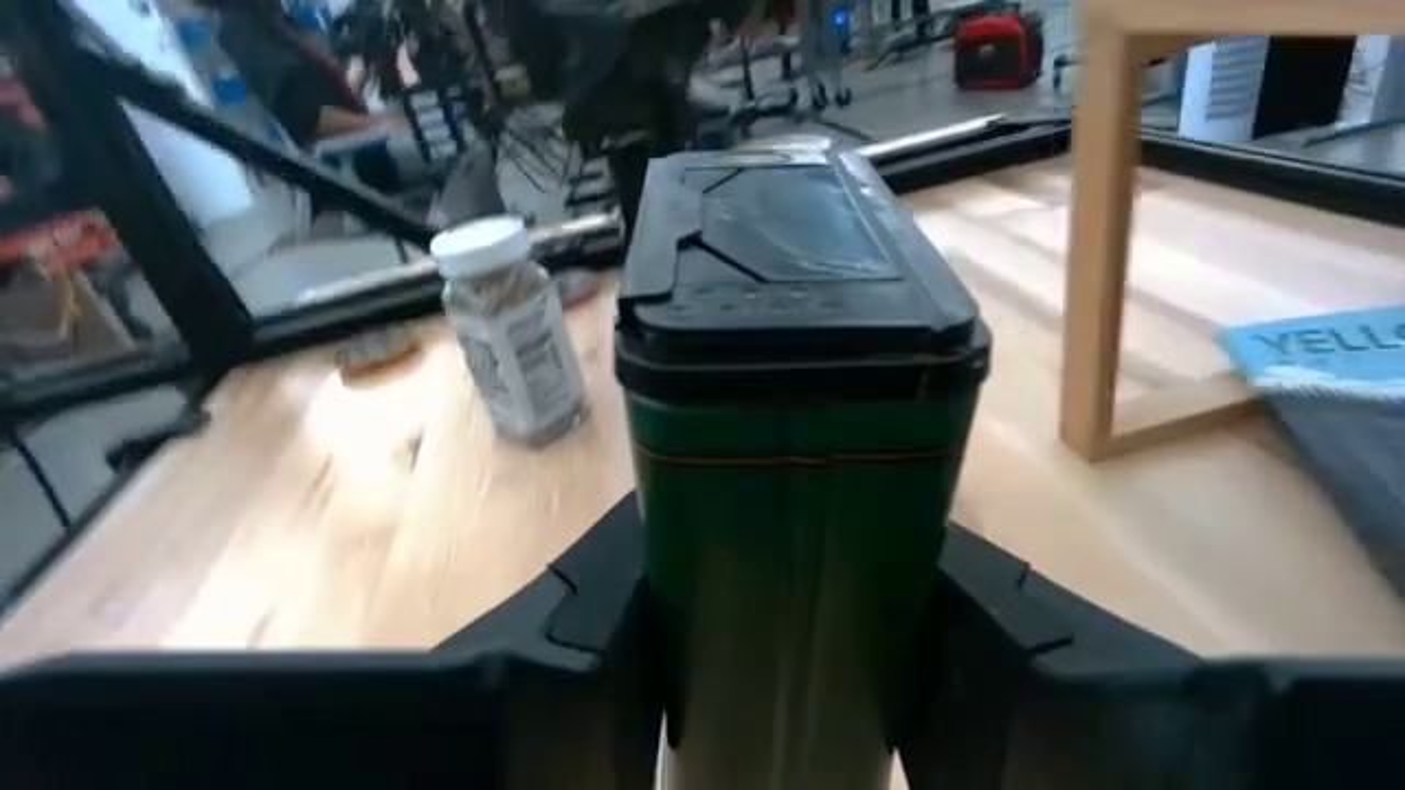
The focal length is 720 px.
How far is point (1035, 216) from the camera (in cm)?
49.8
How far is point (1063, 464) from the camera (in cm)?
27.3
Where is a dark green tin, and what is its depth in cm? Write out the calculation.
Pixel: (795, 418)
Edge pixels: (635, 463), (960, 463)
Apparent size = 960 - 635 = 325 px
Real size: about 2.9 cm
Depth = focal length * real size / apparent size = 720 * 2.9 / 325 = 6.4 cm
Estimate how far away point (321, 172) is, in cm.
51.5
